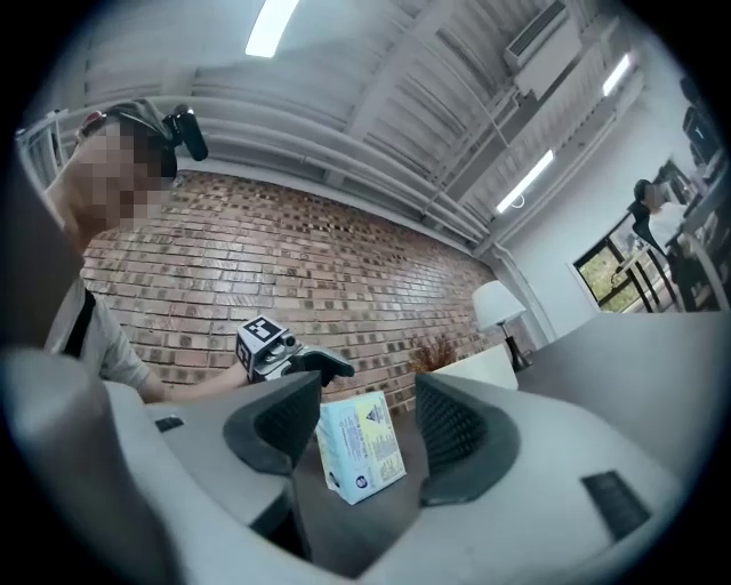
* **closer one (pixel column 410, row 425, pixel column 496, row 200):** pixel column 410, row 425
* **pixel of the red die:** no red die in view
* **pixel column 486, row 358 camera distance (cm):** 32
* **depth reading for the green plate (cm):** green plate not visible
